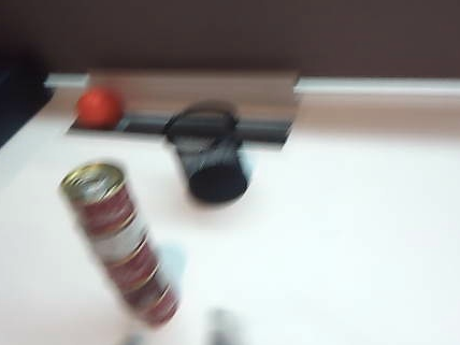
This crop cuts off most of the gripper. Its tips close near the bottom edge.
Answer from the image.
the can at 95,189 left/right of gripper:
Left.
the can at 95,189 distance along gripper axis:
10 in.
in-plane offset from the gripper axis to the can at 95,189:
Left by 4 in, then down by 6 in.
